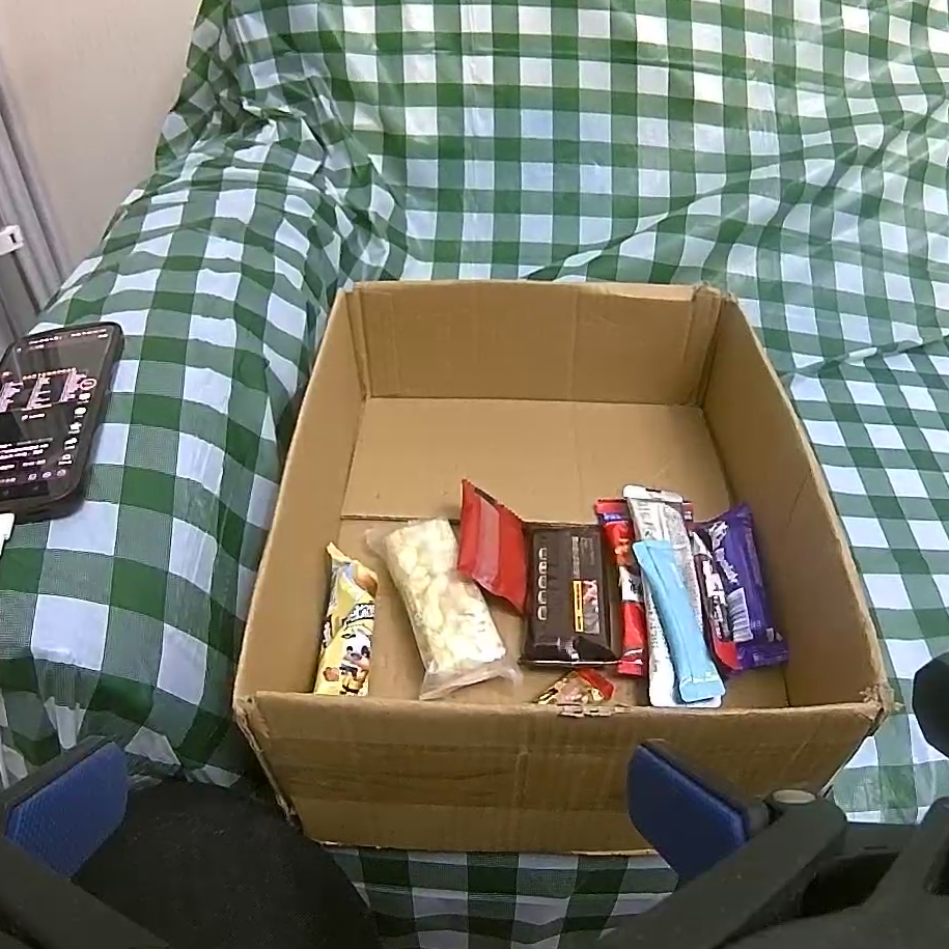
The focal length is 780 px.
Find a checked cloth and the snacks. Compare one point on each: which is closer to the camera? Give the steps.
Checked cloth: pixel (768, 127), depth ≈ 64.3 cm
Snacks: pixel (550, 598), depth ≈ 44.1 cm
Comparison: 44.1 < 64.3
Answer: snacks
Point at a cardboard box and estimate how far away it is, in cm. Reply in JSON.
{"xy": [539, 780], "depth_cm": 33.2}
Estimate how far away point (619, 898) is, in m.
0.415
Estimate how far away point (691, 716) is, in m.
0.288
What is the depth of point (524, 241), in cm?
75.7
